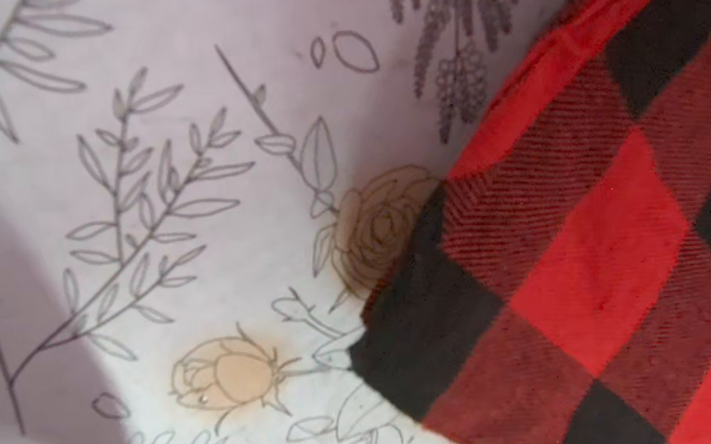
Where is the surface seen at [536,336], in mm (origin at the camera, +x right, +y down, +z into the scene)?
(34, 20, 101)

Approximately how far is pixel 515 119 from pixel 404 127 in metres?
0.020

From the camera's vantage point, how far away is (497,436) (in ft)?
0.371

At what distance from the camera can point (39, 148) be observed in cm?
7.7

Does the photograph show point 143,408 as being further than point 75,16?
Yes

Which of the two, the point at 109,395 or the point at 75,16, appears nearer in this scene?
the point at 75,16

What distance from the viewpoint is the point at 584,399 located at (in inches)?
4.41

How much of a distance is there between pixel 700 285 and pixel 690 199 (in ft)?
0.067

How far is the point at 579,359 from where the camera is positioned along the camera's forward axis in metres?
0.106

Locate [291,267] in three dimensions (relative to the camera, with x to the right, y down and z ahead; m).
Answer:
(-0.011, 0.007, 0.099)

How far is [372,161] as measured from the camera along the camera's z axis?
95 millimetres

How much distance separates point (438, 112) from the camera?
9.5cm

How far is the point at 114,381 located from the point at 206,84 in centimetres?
5.0

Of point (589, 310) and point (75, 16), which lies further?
point (589, 310)

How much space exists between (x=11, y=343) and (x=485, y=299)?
0.246ft

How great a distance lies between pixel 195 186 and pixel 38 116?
0.073 feet

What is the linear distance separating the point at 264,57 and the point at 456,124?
0.118ft

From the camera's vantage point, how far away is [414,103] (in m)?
0.093

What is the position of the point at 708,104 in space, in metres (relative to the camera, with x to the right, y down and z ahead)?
(0.064, -0.020, 0.094)

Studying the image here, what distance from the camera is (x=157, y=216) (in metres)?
0.086

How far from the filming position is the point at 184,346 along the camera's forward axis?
0.324 ft
